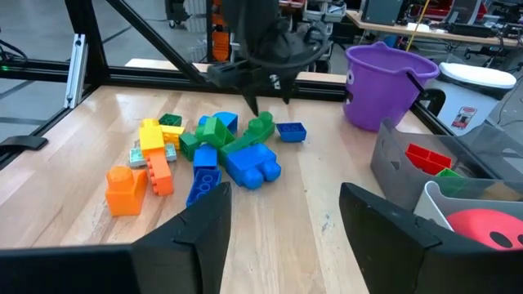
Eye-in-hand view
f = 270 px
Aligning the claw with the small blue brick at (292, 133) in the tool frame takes 4.0 cm to the right and 7.9 cm down.
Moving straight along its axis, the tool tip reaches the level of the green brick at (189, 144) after 26.6 cm.
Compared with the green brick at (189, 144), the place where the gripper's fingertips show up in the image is lower.
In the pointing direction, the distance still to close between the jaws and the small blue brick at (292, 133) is 33.8 cm.
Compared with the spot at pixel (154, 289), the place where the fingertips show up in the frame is higher.
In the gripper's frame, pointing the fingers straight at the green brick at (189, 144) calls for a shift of 11.7 cm to the left and 7.3 cm down.
